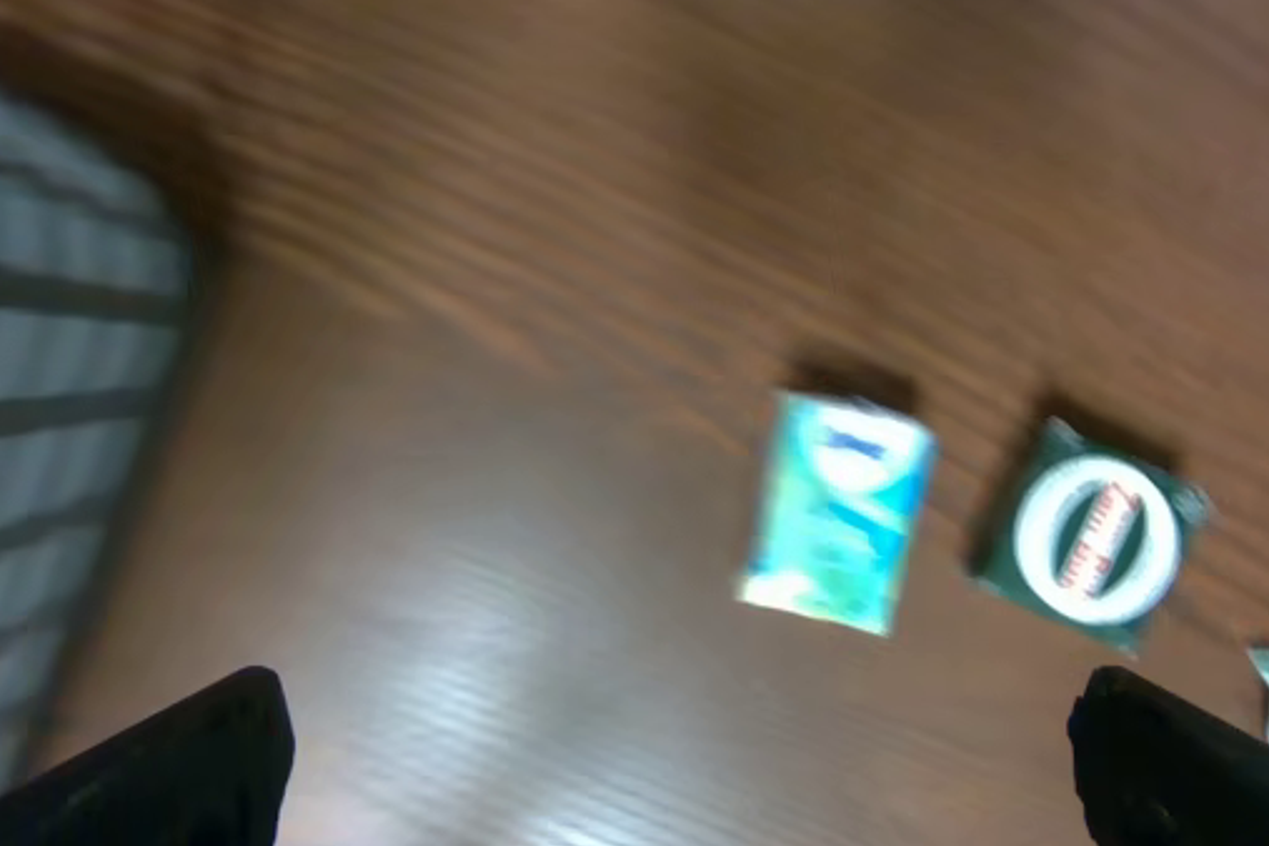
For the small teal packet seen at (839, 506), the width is 5.5 centimetres.
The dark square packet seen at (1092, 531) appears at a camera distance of 28.4 centimetres.
